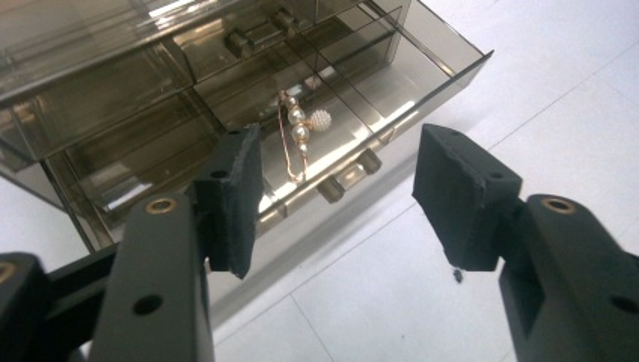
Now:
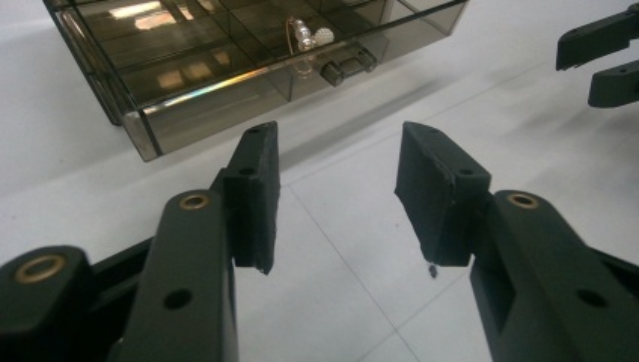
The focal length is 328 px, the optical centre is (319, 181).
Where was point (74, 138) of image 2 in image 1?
[66, 250]
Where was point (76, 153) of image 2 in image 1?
hidden
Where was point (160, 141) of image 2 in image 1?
hidden
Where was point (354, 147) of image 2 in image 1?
[359, 234]
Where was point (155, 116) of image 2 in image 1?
hidden
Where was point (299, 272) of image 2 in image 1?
out of view
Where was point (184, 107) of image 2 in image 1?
hidden
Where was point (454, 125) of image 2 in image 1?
hidden
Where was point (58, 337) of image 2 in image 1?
on the gripper
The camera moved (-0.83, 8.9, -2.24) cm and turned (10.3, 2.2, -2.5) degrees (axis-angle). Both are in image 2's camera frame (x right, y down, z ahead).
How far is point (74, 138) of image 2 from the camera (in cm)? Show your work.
Match in image 1: (66, 250)
Lens distortion: small
With the camera's turn undone = (66, 250) rotated by (-10.3, -2.2, 2.5) degrees = (26, 305)
Disparity in y = 305 - 138 = 167 px
Pixels from centre = 305 - 181 = 124 px
Depth = (focal length * move down - pixels from centre * move ahead) / disparity = (328 * 8.9 - 124 * (-2.24)) / 167 = (2919.2 - (-277.76)) / 167 = 3196.96 / 167 = 19.1 cm
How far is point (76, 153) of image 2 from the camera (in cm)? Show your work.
Match in image 1: hidden, so can't triangulate
Depth by eye ~ 18.2 cm
